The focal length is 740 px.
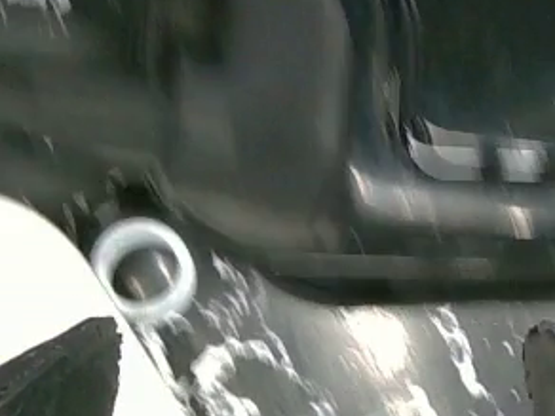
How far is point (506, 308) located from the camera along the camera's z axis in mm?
441

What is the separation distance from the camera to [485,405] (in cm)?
43.9

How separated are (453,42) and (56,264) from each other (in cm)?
23.8

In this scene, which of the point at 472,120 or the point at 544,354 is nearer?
the point at 544,354

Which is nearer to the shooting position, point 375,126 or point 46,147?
point 375,126

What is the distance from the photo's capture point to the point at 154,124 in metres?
0.404

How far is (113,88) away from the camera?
0.400 meters

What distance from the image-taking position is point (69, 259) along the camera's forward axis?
366 millimetres

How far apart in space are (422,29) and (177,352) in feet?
0.856

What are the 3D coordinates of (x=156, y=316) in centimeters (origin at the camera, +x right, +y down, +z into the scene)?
(-6.5, 5.9, 40.4)

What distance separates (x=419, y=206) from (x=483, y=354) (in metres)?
0.272

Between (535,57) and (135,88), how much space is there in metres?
0.249

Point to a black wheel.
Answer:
[272, 80]

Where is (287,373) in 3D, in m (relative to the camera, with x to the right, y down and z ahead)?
(0.006, 0.094, 0.418)

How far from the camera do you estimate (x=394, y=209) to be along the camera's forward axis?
19.7 centimetres

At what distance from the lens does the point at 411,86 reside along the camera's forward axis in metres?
0.198

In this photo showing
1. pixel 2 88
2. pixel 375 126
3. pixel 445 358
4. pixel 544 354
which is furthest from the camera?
pixel 445 358

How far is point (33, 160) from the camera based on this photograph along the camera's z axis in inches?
15.47
